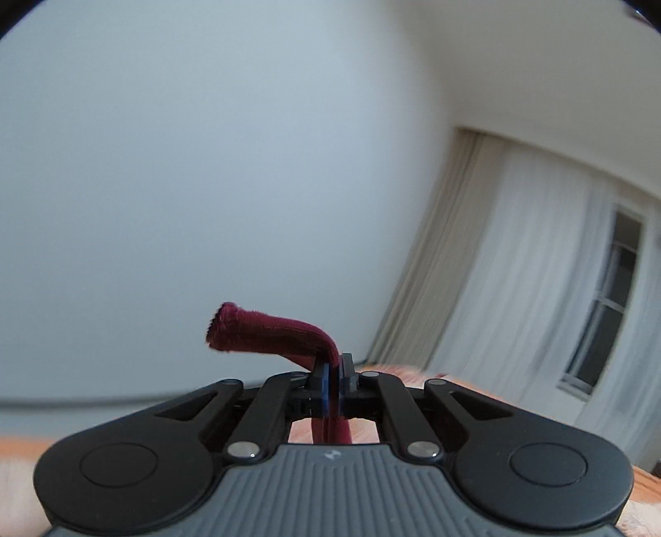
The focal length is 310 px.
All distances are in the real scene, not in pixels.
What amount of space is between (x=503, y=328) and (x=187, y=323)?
88.90 inches

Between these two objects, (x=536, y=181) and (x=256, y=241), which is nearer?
(x=256, y=241)

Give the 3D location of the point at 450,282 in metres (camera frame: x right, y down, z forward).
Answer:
(0.978, -0.036, 2.475)

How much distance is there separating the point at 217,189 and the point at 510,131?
2492 mm

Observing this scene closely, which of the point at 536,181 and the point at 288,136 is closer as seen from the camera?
the point at 288,136

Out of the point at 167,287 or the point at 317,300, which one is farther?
the point at 317,300

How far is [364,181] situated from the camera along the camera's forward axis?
5.777ft

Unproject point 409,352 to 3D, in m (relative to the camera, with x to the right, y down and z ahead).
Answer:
(0.655, 0.576, 2.581)

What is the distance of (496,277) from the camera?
2.295 meters

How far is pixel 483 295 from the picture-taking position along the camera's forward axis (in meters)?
2.338

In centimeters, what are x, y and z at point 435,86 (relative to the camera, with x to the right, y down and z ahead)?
(77.5, -152.6, 190.0)

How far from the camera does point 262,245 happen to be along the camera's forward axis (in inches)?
54.19

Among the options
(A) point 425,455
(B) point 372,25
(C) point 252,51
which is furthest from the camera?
(B) point 372,25

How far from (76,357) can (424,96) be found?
98.91 inches

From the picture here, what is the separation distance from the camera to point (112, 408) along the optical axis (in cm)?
97.4

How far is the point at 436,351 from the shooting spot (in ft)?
8.146

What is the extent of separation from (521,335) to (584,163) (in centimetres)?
165.7

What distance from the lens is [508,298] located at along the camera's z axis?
2.229 m

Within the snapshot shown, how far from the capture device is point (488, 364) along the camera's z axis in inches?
88.52

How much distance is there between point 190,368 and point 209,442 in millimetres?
1401

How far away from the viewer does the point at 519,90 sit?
1.679 m

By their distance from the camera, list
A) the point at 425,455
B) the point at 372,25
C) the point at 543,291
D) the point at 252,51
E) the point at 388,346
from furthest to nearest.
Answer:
the point at 388,346 > the point at 543,291 > the point at 372,25 > the point at 252,51 > the point at 425,455

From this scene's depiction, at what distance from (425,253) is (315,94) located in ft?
5.684
